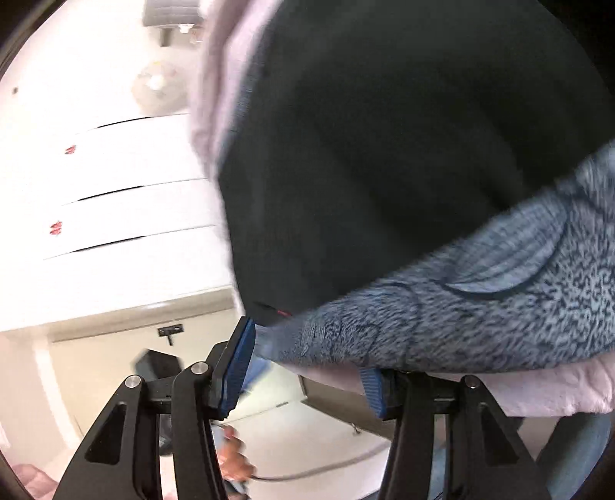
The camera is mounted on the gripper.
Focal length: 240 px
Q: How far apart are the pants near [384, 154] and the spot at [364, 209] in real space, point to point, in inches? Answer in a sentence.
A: The actual distance between the pants near [384, 154] and the spot at [364, 209] is close to 1.0 inches.
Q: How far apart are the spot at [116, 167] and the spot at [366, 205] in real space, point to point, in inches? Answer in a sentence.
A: The actual distance between the spot at [116, 167] and the spot at [366, 205] is close to 53.9 inches.
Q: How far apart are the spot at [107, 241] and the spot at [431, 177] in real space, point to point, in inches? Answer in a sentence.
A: The actual distance between the spot at [107, 241] and the spot at [431, 177] is close to 50.8 inches.
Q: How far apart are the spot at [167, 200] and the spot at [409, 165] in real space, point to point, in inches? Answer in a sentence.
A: The actual distance between the spot at [167, 200] and the spot at [409, 165] is close to 48.9 inches.
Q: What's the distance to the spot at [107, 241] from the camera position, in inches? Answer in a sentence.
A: Along the camera's viewing axis, the spot at [107, 241] is 33.9 inches out.
